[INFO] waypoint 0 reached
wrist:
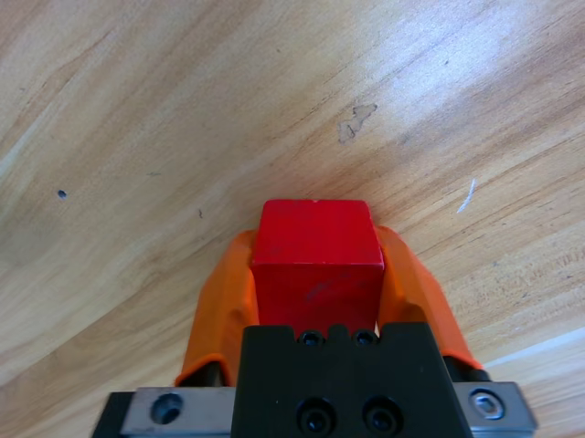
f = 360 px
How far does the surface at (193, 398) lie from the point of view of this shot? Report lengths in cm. 7.4 centimeters.
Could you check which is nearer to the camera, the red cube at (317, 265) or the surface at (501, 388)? The surface at (501, 388).
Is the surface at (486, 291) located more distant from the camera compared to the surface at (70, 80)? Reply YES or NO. YES.
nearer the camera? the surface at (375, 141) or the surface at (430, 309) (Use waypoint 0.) The surface at (430, 309).
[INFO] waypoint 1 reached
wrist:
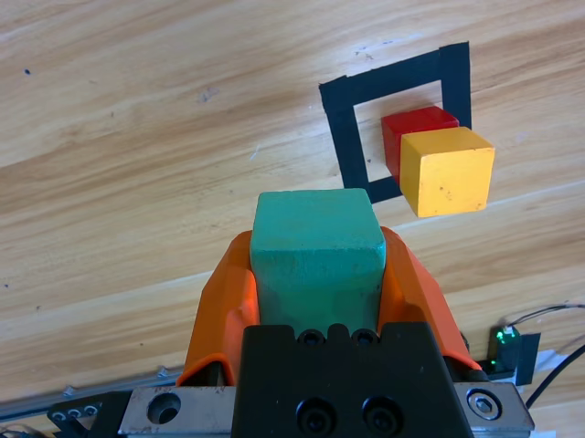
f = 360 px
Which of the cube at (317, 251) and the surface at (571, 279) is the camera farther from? The surface at (571, 279).
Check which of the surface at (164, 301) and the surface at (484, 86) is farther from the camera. The surface at (164, 301).
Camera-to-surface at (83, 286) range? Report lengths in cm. 33.7 centimeters.
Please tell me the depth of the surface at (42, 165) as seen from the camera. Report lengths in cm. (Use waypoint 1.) 27.6 centimeters.
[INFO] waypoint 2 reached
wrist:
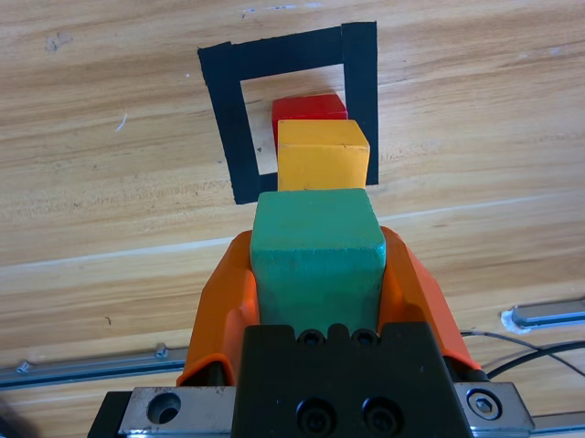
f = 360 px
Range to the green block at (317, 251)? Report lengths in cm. 10.8 centimeters.
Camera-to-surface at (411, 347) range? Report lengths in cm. 7.5 centimeters.
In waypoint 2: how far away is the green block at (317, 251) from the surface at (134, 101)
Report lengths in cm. 17.3 centimeters.
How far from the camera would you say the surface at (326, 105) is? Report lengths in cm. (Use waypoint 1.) 25.6 centimeters.
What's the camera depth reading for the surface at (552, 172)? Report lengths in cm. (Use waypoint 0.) 12.9 centimeters.
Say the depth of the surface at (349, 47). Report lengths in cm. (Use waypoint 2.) 20.6 centimeters.
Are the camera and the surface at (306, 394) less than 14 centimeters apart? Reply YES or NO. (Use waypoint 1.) YES.
